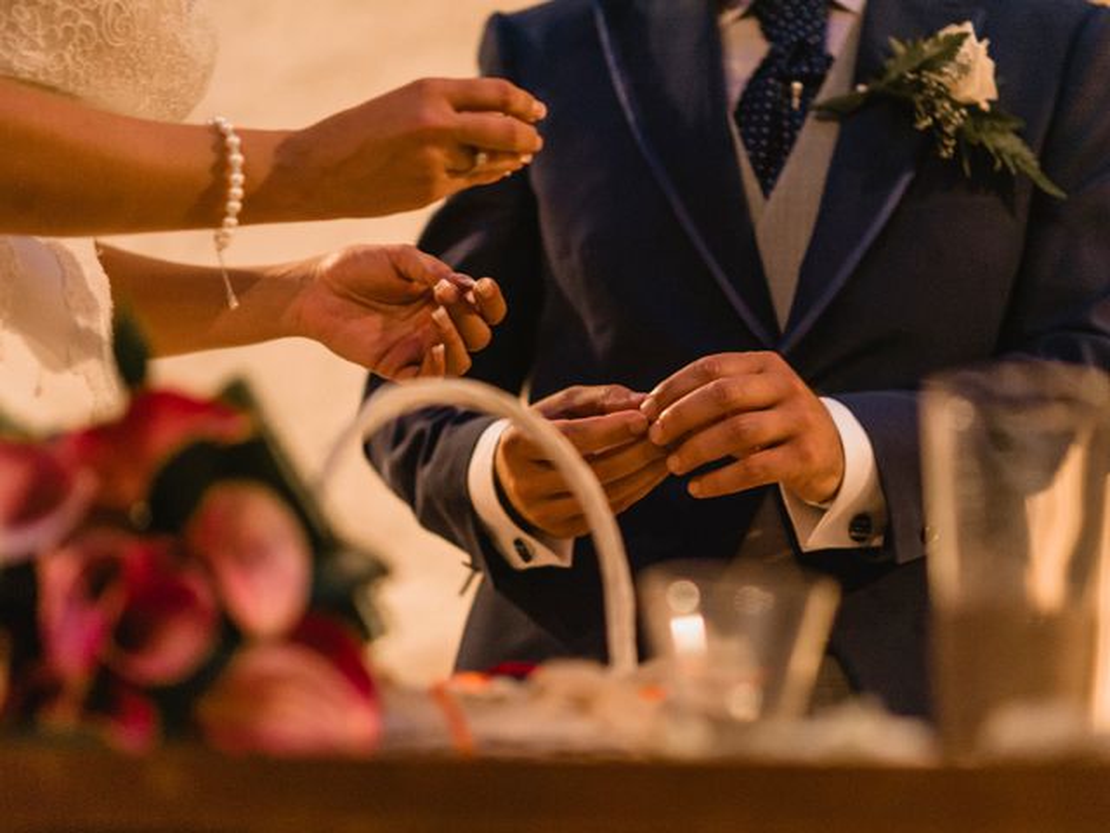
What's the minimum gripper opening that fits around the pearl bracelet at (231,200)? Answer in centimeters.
about 1.0 centimeters
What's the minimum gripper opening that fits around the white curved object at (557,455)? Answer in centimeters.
about 16.8 centimeters
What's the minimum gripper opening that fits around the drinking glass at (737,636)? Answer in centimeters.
about 9.2 centimeters
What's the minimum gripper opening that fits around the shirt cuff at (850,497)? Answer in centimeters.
about 8.0 centimeters
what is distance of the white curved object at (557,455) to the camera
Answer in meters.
about 1.571 meters
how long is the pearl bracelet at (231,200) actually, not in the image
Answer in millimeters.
about 124 millimeters
